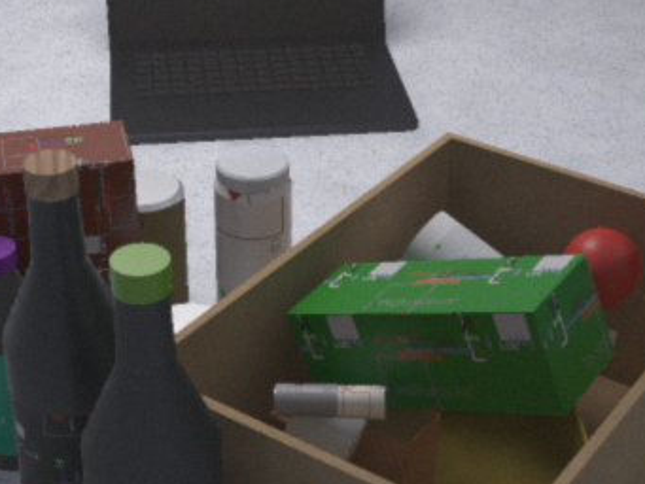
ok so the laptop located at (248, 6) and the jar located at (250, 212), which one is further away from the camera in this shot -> The laptop.
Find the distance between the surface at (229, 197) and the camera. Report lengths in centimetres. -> Estimated at 107.7 cm.
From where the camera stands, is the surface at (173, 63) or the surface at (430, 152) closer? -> Pretty sure it's the surface at (430, 152).
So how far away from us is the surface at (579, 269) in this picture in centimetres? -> The surface at (579, 269) sits about 84.5 cm away.
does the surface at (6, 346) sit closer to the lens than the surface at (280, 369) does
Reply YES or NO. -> YES
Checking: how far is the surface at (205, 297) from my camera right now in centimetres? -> About 119.8 cm.
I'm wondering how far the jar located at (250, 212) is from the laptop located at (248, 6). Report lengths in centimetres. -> I get 58.9 cm.
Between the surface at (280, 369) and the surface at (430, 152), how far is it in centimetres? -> Roughly 21.5 cm in a straight line.
